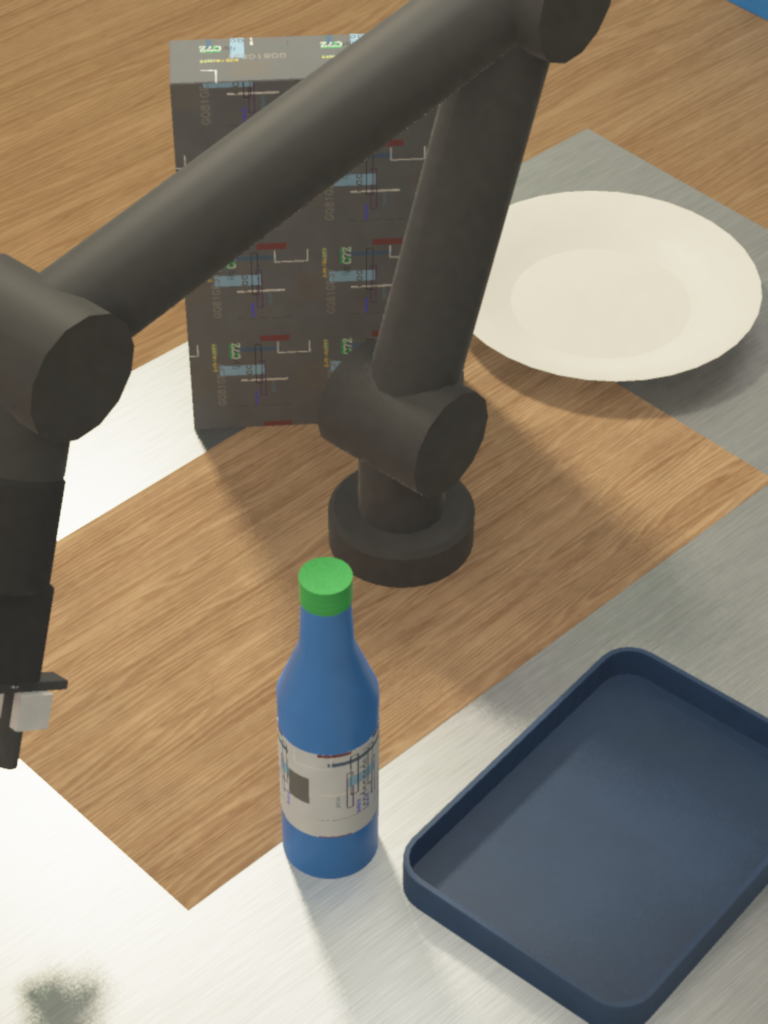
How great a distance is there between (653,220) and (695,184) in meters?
1.549

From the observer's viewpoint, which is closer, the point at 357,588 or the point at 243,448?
the point at 357,588

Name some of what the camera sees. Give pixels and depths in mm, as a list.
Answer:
- bottle (328,732): 1259 mm

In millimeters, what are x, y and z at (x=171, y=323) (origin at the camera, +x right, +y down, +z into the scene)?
(-298, -264, 3083)

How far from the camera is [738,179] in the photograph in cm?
335.2

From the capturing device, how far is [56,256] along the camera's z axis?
319.8 centimetres

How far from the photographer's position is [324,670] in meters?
1.242

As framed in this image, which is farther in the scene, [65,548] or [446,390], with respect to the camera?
[65,548]

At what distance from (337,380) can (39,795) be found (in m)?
0.337

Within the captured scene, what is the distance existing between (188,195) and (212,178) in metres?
0.018

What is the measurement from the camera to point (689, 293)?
1781 millimetres

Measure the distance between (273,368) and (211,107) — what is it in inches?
9.00

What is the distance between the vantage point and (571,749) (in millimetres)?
1424

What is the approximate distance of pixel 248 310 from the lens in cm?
158.8

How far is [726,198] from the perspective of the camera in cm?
331.4

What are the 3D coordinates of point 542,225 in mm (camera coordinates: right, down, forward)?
(132, -239, 1832)

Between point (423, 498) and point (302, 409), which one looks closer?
point (423, 498)

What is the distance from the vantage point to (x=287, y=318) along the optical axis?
5.234ft
